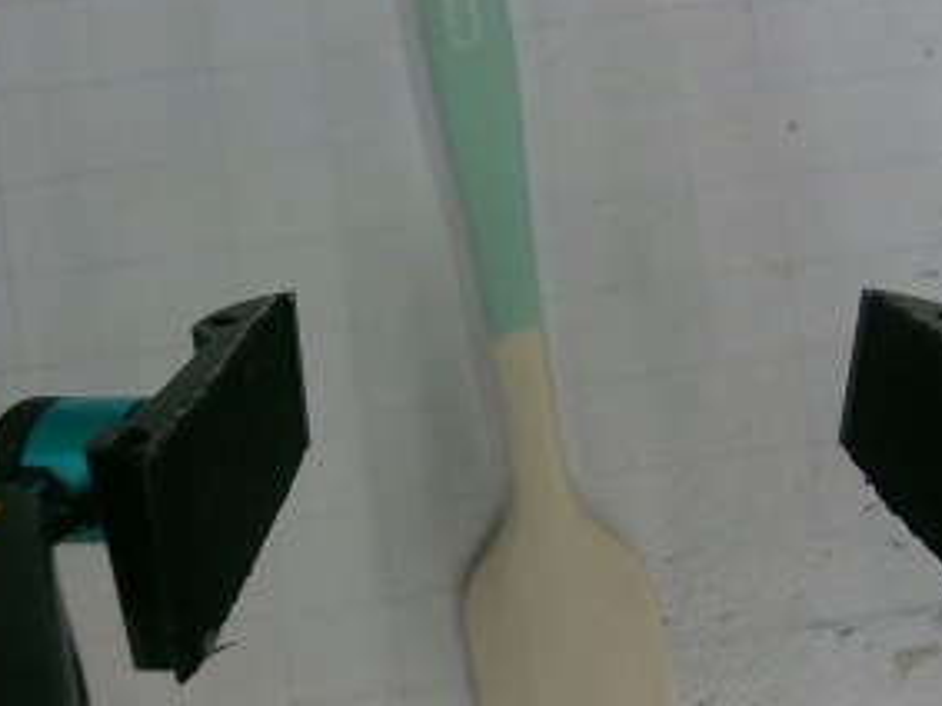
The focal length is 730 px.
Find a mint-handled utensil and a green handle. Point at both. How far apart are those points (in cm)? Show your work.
Mint-handled utensil: at (564, 631), depth: about 15.6 cm
Green handle: at (467, 31), depth: about 15.6 cm
Difference in the image plane: about 13.1 cm
Depth difference = 15.6 - 15.6 = 0.0 cm
Total distance = sqrt(difference in the image plane^2 + depth difference^2) = sqrt(13.1^2 + 0.0^2) = 13.1 cm
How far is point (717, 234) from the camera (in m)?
0.158
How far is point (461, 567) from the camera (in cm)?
15.6
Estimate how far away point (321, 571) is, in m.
0.155
